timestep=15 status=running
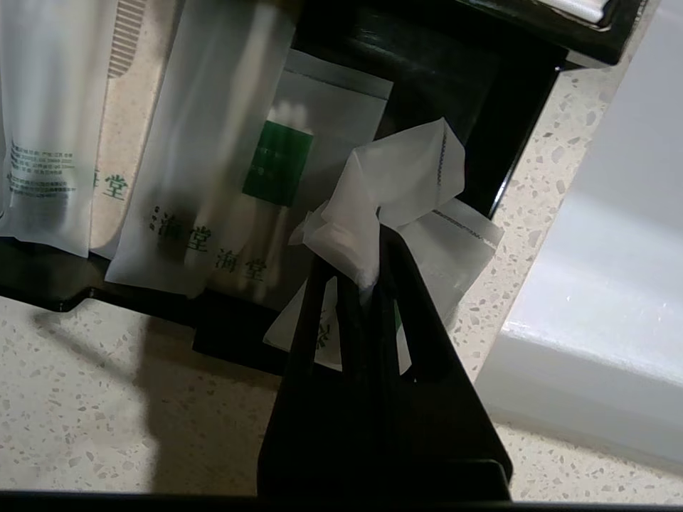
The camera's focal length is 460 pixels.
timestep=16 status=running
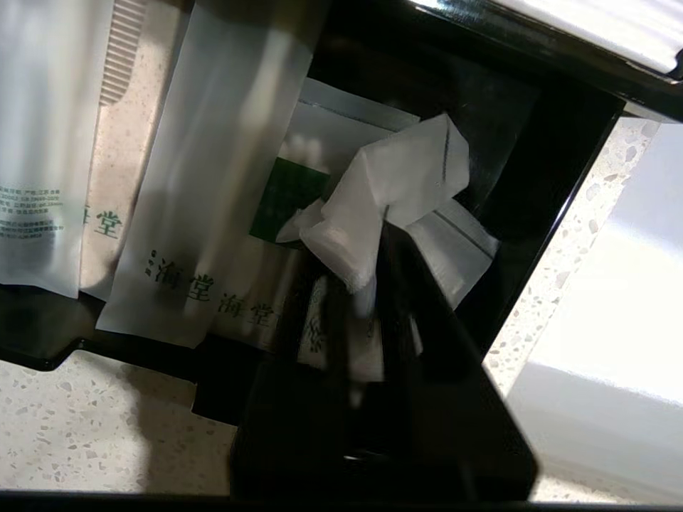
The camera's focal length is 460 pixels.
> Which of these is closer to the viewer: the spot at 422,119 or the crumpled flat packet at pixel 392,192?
The crumpled flat packet at pixel 392,192 is nearer.
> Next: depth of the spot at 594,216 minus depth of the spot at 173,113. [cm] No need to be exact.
I'd say 4cm.
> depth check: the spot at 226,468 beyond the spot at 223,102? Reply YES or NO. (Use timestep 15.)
YES
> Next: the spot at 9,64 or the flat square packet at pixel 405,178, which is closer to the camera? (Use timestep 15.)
The nearer one is the flat square packet at pixel 405,178.
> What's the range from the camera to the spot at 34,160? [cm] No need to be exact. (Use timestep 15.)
16cm.
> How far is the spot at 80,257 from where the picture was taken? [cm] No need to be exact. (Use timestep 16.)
Roughly 16cm from the viewpoint.
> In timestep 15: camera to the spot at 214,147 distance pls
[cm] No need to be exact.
I'd estimate 17cm.
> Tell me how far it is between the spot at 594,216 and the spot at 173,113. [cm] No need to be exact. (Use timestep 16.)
16cm
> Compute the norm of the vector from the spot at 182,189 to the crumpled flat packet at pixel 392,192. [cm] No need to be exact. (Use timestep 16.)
Looks like 7cm.
